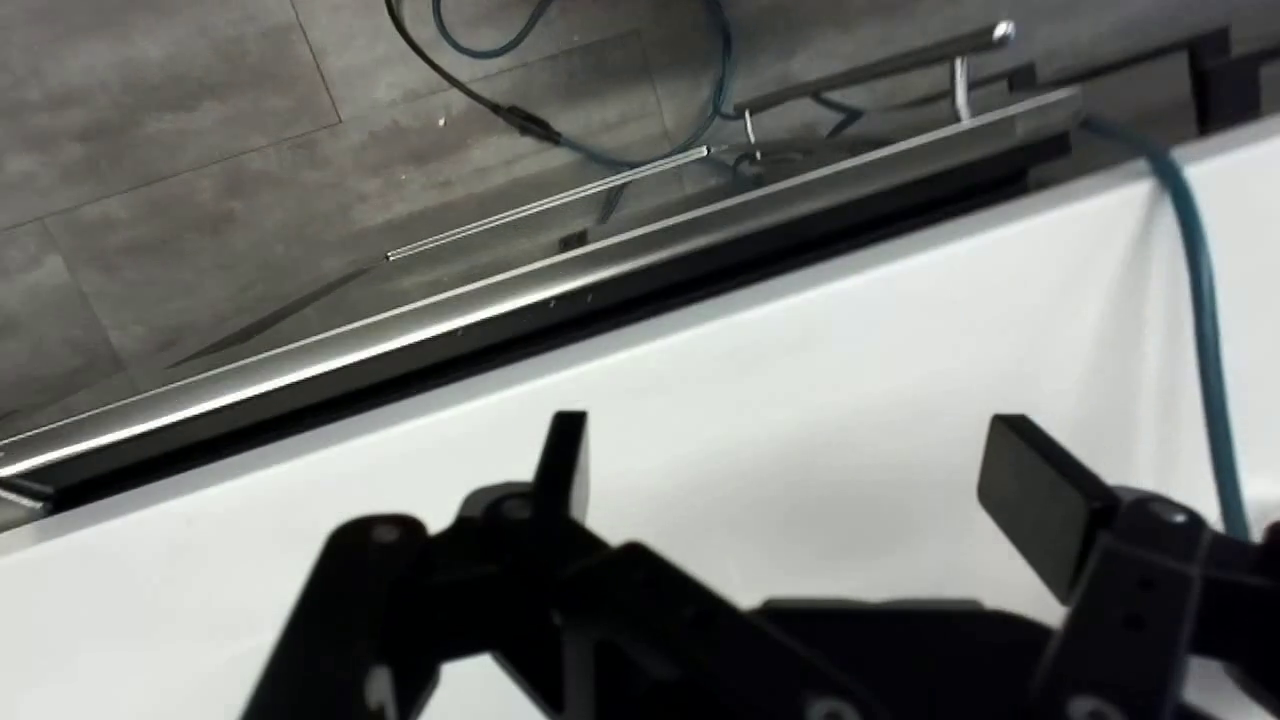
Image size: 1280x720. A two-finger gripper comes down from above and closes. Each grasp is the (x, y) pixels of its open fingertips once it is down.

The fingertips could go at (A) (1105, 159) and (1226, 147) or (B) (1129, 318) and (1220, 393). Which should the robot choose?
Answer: B

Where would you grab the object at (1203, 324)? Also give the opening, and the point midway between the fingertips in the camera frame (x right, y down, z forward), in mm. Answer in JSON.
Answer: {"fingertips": [[1122, 322], [1225, 309]], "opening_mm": 47, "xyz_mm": [232, -20, 322]}

